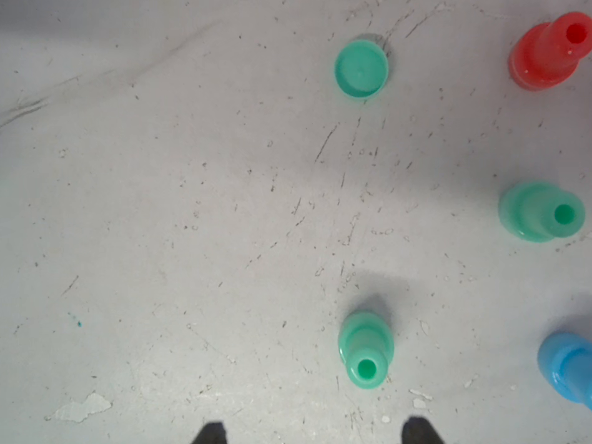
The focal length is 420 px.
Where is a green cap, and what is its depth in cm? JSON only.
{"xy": [363, 65], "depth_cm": 20.9}
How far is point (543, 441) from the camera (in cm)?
20.5
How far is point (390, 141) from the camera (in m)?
0.210
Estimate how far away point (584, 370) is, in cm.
17.8
